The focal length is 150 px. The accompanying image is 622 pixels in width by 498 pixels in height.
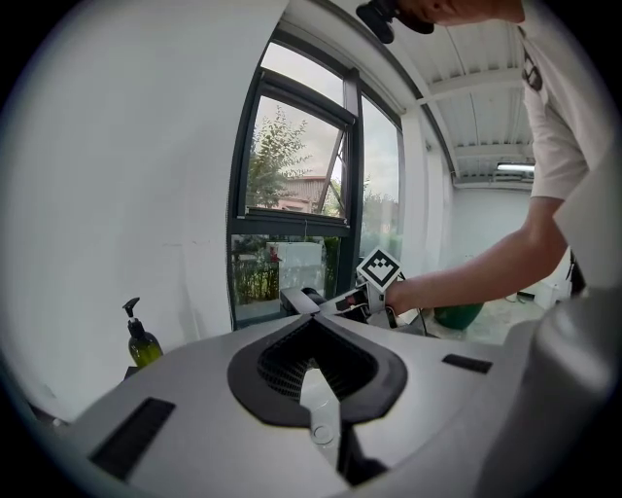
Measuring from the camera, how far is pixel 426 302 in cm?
21.9

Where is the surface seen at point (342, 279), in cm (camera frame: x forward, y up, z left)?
(102.6, -24.2, -22.3)

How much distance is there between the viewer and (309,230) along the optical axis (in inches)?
30.59

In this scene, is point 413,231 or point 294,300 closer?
point 294,300

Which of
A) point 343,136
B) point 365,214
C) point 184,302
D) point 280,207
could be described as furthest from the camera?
point 365,214

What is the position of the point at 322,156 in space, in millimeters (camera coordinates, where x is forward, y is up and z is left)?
(868, 587, -70)

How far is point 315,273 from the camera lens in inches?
41.33

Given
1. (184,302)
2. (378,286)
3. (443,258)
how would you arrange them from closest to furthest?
(378,286) → (184,302) → (443,258)

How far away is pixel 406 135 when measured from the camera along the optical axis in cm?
120.1

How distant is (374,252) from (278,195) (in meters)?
0.623

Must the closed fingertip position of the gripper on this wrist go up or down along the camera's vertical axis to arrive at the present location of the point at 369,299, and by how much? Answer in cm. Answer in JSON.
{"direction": "down", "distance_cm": 4.1}

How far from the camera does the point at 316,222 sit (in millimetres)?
795

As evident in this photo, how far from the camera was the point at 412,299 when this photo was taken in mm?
230

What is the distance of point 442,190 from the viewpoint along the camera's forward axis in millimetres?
1677

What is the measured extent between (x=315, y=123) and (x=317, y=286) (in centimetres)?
115.1

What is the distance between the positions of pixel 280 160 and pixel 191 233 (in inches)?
24.78

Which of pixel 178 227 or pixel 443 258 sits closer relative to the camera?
pixel 178 227

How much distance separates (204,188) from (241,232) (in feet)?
1.055

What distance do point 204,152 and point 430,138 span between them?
2.686 m

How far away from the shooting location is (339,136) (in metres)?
0.916

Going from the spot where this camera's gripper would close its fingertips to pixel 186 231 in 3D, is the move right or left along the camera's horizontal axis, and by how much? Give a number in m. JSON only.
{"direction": "left", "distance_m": 0.295}

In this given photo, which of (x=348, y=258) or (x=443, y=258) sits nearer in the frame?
(x=348, y=258)

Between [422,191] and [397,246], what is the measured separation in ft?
2.446

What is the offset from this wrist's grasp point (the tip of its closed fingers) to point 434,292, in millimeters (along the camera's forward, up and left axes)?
(101, -30, -213)

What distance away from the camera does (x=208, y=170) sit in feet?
0.930

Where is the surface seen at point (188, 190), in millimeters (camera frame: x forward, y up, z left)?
(266, 128, 282)

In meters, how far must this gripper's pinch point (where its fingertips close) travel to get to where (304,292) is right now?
0.223
